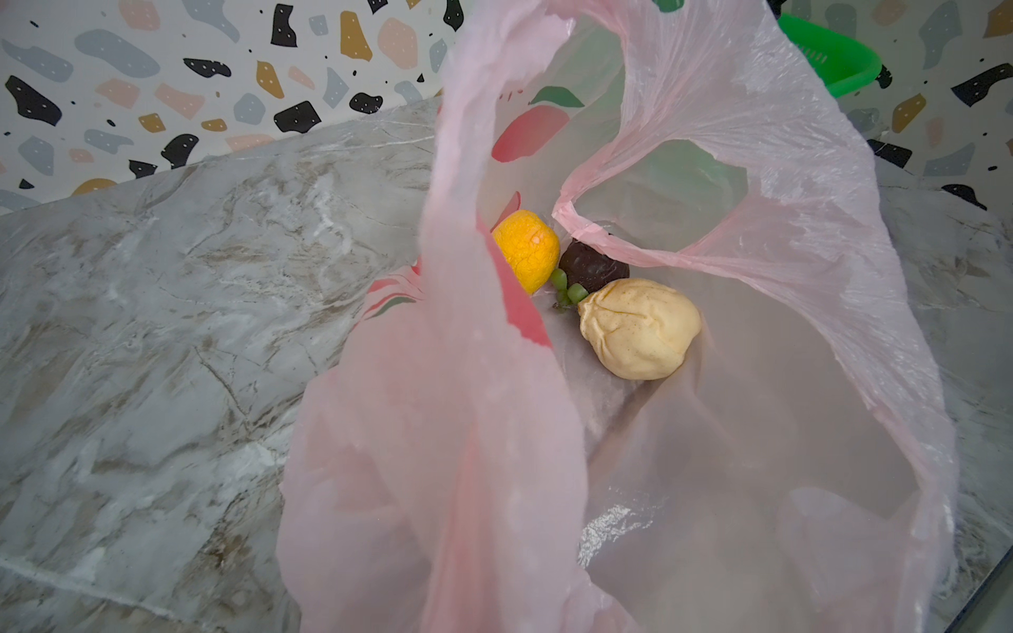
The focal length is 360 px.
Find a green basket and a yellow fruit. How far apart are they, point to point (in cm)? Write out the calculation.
Green basket: at (846, 62), depth: about 39.3 cm
Yellow fruit: at (525, 238), depth: about 29.0 cm
Offset across the image: about 41.6 cm
Depth offset = 39.3 - 29.0 = 10.3 cm
Straight-line distance = sqrt(offset across the image^2 + depth offset^2) = sqrt(41.6^2 + 10.3^2) = 42.9 cm
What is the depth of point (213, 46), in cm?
42.0
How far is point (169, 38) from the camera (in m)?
0.398
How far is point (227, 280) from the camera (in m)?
0.346
